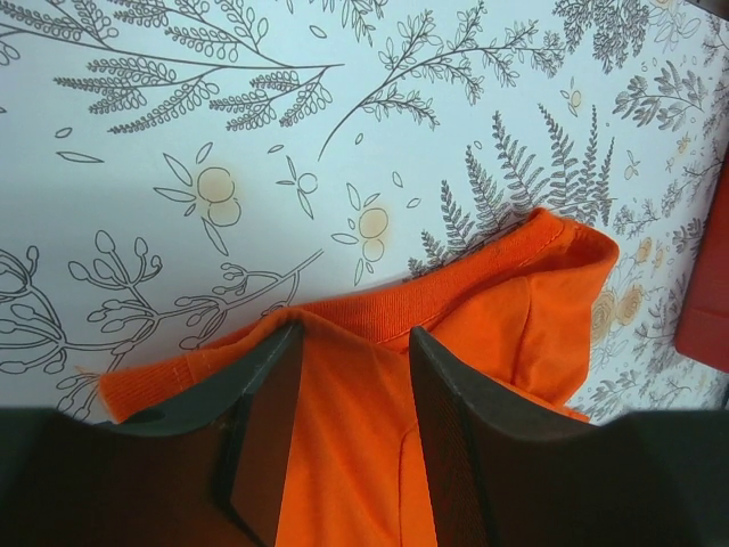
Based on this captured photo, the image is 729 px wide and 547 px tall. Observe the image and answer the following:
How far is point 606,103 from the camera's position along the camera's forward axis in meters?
0.222

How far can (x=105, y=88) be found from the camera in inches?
4.14

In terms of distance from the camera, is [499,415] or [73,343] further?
[73,343]

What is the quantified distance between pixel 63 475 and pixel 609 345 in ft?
1.085

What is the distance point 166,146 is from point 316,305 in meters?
0.068

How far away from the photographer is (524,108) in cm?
18.9

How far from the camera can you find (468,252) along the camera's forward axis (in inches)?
7.61

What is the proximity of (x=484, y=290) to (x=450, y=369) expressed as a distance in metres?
0.096

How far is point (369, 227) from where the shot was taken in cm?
16.0

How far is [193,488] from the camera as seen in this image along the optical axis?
56mm

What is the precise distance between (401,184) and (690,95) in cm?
22.8

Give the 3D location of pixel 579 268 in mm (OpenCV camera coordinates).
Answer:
(104, -4, 206)

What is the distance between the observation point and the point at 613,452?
0.035 m

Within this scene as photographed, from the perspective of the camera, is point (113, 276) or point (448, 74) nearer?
point (113, 276)

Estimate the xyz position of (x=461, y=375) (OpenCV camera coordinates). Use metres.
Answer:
(0.023, 0.021, 0.096)

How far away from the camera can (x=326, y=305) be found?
15.5 centimetres

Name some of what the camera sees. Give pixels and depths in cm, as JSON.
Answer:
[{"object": "orange cloth", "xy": [523, 307], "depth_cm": 19.6}]
